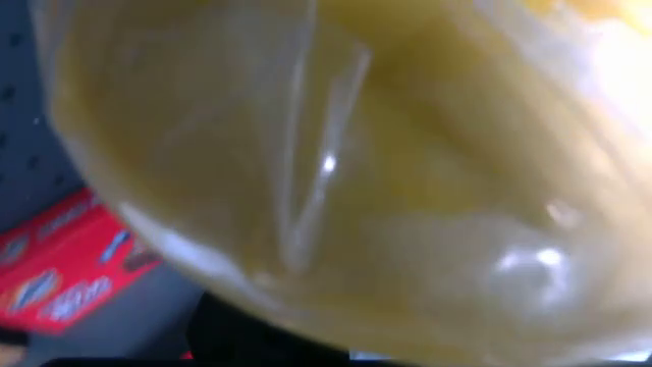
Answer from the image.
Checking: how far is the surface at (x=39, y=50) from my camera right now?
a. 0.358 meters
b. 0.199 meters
b
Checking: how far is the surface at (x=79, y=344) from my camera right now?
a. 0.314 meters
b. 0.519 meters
a
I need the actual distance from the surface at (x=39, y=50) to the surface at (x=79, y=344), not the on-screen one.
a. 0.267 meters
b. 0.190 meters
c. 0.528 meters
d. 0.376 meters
a
